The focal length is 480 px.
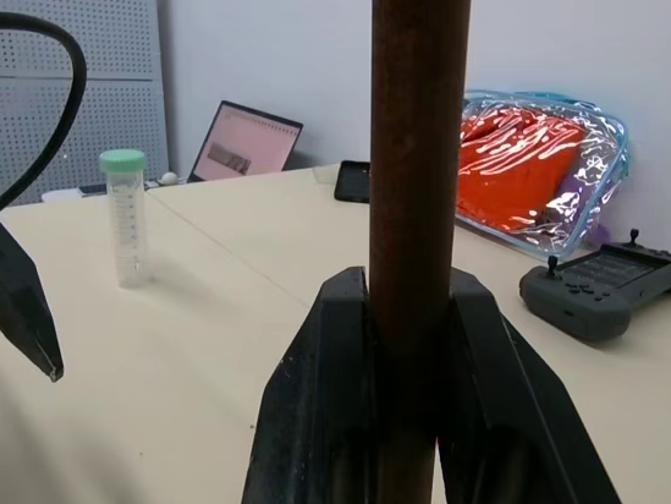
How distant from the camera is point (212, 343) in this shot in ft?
1.209

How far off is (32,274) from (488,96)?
667mm

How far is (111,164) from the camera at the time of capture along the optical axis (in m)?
0.395

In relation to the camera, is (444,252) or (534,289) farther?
(534,289)

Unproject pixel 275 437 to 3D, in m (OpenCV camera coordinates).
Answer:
(-0.007, 0.023, 0.061)

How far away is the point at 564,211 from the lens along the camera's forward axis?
0.567m

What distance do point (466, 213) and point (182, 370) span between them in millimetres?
433

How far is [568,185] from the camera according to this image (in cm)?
57.7

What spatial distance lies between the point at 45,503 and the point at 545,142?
61.7 centimetres

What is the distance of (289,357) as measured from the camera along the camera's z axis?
72 mm

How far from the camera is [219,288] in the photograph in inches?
17.68

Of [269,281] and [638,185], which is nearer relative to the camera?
[269,281]

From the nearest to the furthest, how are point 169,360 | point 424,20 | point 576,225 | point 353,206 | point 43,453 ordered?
point 424,20, point 43,453, point 169,360, point 576,225, point 353,206

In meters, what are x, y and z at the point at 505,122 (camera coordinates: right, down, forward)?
(0.238, -0.180, 0.660)

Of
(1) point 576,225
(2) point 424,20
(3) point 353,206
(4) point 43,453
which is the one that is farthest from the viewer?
(3) point 353,206

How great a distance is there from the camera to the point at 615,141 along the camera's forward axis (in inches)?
22.11

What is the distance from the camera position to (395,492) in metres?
0.081

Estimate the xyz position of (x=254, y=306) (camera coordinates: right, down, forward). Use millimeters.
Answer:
(-70, 48, 423)

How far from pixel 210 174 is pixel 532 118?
0.824m

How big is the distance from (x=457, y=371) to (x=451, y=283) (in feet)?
0.056

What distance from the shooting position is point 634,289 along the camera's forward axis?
42.5 cm

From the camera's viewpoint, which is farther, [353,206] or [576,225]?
[353,206]

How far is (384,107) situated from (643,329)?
0.472 m
